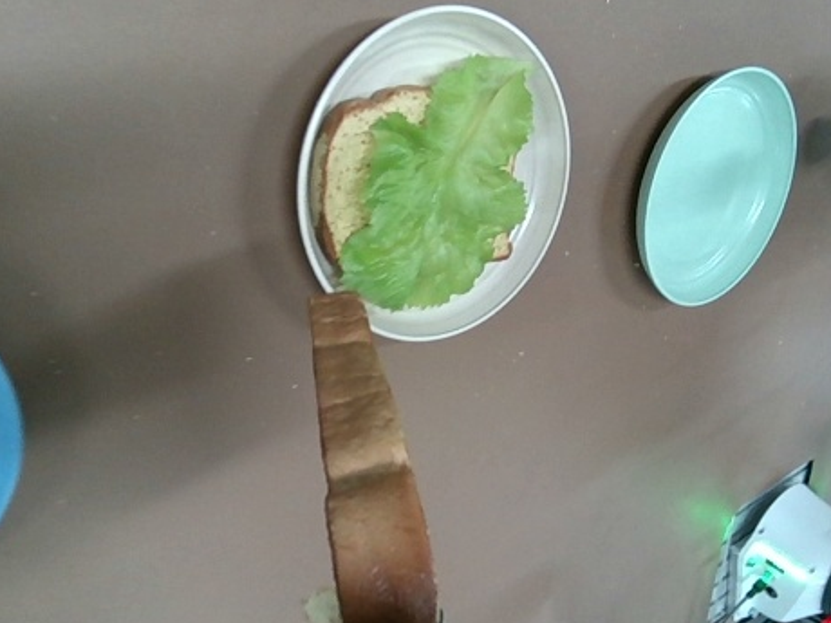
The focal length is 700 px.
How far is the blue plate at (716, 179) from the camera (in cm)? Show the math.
Real size: about 19.6 cm
Edge pixels: (668, 299), (764, 69)
Size in pixels = sqrt((764 - 668)^2 + (299 - 69)^2) = 249 px
Depth = focal length * real size / size in pixels = 700 * 19.6 / 249 = 55.1 cm
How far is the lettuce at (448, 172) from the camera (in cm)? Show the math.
Real size: about 15.0 cm
Edge pixels: (415, 305), (477, 57)
Size in pixels = sqrt((477 - 415)^2 + (305 - 57)^2) = 256 px
Depth = focal length * real size / size in pixels = 700 * 15.0 / 256 = 41.0 cm
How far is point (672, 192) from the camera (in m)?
0.573
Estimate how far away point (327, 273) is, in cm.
40.9
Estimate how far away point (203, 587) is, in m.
0.466
